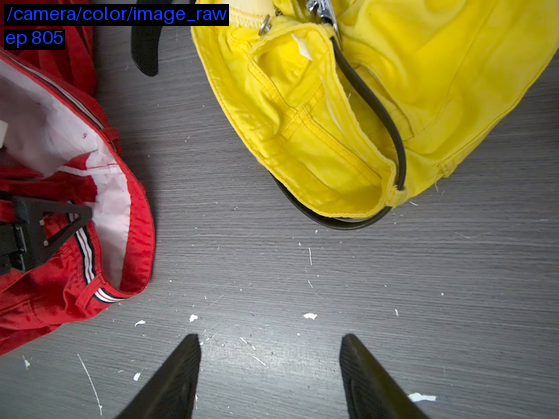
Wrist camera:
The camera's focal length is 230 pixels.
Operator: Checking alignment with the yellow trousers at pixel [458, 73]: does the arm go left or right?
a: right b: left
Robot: a
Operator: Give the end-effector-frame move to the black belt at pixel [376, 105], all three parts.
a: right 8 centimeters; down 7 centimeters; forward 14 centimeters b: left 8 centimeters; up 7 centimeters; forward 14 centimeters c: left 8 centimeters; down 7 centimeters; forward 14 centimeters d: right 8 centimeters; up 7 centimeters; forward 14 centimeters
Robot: d
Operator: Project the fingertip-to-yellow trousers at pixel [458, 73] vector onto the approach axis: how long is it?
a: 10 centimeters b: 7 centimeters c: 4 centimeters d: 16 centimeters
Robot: d
